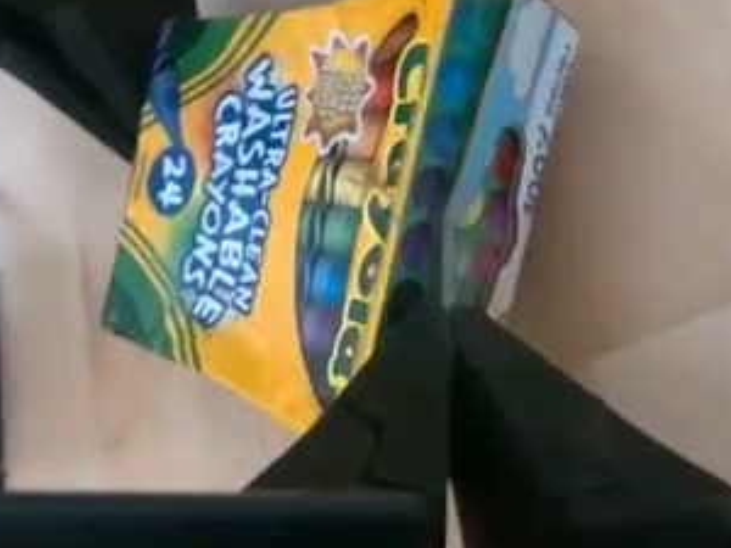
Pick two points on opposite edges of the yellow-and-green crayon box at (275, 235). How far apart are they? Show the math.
True size ~ 6.7 cm
Edge pixels: (234, 386), (341, 1)
Apparent size = sqrt((341 - 234)**2 + (386 - 1)**2) = 400 px
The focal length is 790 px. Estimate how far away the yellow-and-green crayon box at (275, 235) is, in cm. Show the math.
Distance = focal length * true size / apparent size = 790 * 6.7 / 400 = 13.2 cm
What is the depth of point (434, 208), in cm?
11.3
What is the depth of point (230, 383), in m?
0.135
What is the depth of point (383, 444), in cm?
6.6
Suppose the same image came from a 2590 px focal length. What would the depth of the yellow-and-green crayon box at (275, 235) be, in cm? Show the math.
Distance = focal length * true size / apparent size = 2590 * 6.7 / 400 = 43.4 cm
